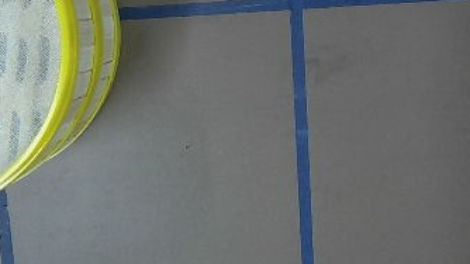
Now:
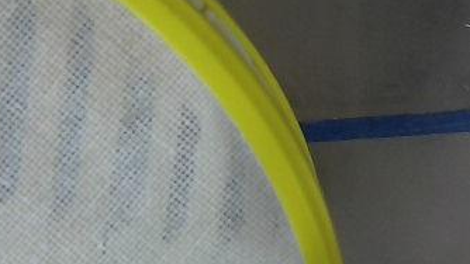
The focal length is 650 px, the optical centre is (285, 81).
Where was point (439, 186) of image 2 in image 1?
[218, 46]
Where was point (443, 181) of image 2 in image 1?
[220, 43]
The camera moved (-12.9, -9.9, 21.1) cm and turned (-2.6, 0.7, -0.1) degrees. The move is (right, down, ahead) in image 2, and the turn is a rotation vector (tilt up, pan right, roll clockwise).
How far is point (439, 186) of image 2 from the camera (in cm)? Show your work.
Match in image 1: (218, 46)
Lens distortion: small
Corrected for the turn = (218, 46) rotated by (2.6, -0.7, 0.1) degrees = (210, 16)
Shift in x = 210 − 439 = -229 px
Pixels from centre = 210 − 285 = -75 px
Depth = (focal length × move right − pixels from centre × move ahead) / shift = (650 × (-12.9) − (-75) × 21.1) / (-229) = (-8385 − (-1582.5)) / (-229) = -6802.5 / (-229) = 29.7 cm
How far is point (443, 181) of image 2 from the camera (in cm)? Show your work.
Match in image 1: (220, 43)
Lens distortion: small
Corrected for the turn = (220, 43) rotated by (2.6, -0.7, 0.1) degrees = (212, 13)
Shift in x = 212 − 443 = -231 px
Pixels from centre = 212 − 285 = -73 px
Depth = (focal length × move right − pixels from centre × move ahead) / shift = (650 × (-12.9) − (-73) × 21.1) / (-231) = (-8385 − (-1540.3)) / (-231) = -6844.7 / (-231) = 29.6 cm
